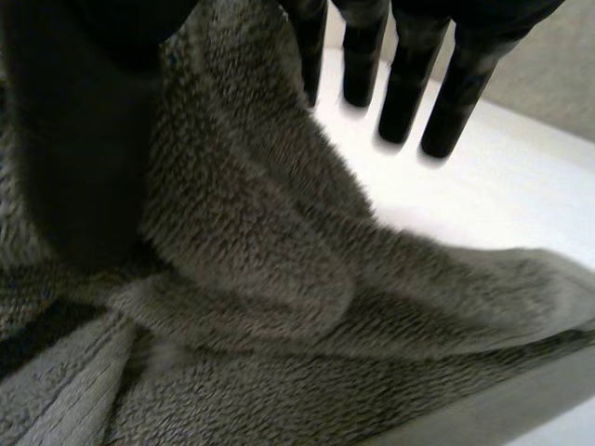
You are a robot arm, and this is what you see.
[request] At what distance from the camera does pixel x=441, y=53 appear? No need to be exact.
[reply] The depth is 70 cm.
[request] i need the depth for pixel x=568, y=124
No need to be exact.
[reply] About 56 cm from the camera.
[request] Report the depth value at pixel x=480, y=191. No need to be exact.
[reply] Estimated at 36 cm.
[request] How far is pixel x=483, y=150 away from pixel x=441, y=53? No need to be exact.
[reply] It comes to 36 cm.
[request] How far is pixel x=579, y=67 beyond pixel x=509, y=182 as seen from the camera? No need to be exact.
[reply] 16 cm more distance.
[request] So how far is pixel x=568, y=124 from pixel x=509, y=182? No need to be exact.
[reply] About 30 cm.
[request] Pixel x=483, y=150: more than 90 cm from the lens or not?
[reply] no
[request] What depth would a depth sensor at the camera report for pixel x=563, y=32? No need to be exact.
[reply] About 54 cm from the camera.
